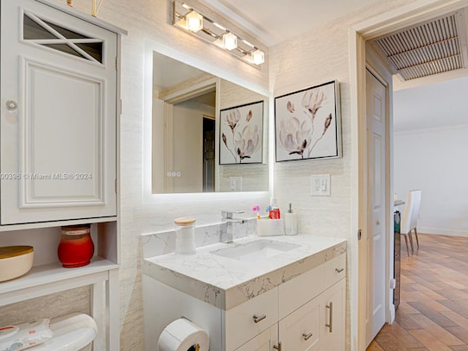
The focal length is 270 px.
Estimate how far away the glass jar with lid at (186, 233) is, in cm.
135.2
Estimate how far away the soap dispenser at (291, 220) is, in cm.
183.4
